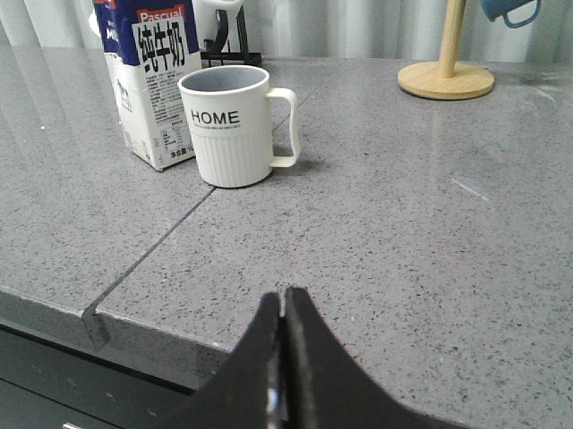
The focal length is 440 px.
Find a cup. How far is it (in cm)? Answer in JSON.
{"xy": [226, 97], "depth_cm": 36.9}
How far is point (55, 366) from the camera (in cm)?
36.7
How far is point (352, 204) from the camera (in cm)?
38.9
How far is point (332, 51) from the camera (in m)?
0.810
